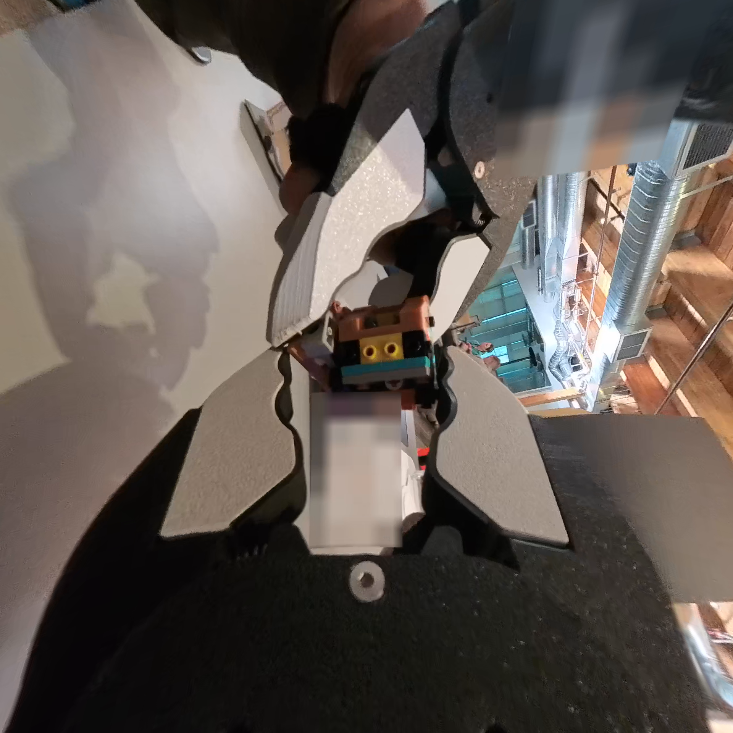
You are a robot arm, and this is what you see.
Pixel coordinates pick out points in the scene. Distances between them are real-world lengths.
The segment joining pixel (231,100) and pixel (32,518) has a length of 19 in.
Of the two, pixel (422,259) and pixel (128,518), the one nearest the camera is pixel (128,518).
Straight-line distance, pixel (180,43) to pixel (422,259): 9 in.
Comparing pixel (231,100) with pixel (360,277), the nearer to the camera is pixel (231,100).
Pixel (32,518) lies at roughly 5 in from the camera.
